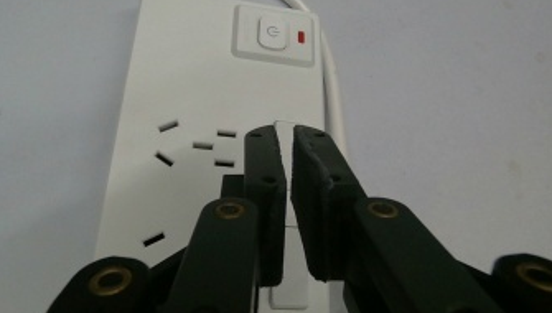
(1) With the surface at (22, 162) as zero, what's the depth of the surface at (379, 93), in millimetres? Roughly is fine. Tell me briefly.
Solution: Something like 54 mm.
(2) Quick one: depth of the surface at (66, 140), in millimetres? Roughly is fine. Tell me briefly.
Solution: Approximately 153 mm.
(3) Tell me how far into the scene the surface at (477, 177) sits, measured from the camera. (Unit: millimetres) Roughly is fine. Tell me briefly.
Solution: 197 mm from the camera.
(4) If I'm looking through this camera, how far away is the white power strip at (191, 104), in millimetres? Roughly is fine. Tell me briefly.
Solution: The depth is 145 mm.
